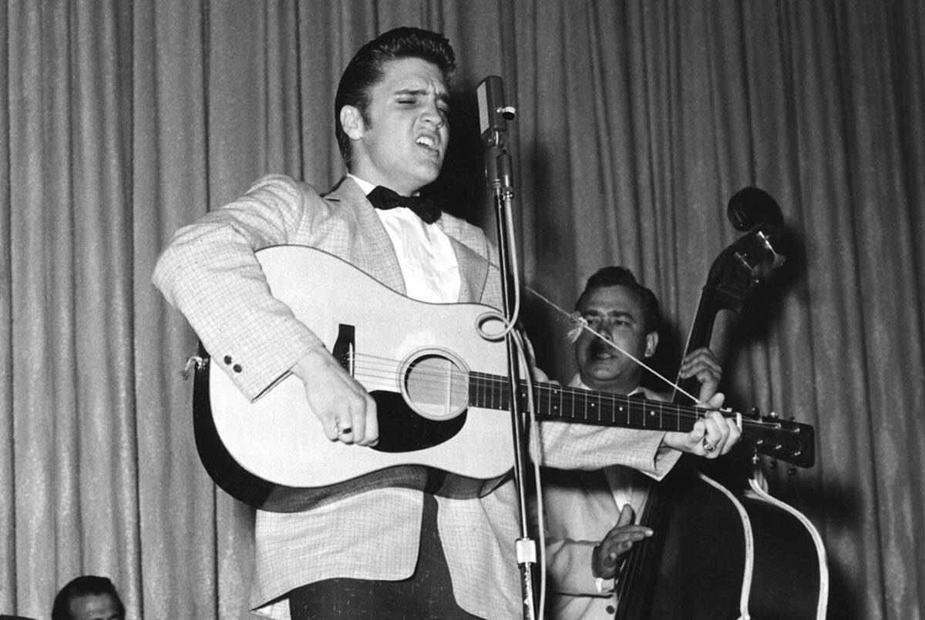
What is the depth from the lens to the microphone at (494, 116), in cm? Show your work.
Opposite edges: (493, 75), (499, 148)
Real size parallel to the image plane ~ 11.0 cm
Size in pixels = sqrt((499 - 493)**2 + (148 - 75)**2) = 73 px
Focal length ~ 2300 px
Depth = focal length * real size / size in pixels = 2300 * 11.0 / 73 = 346.6 cm
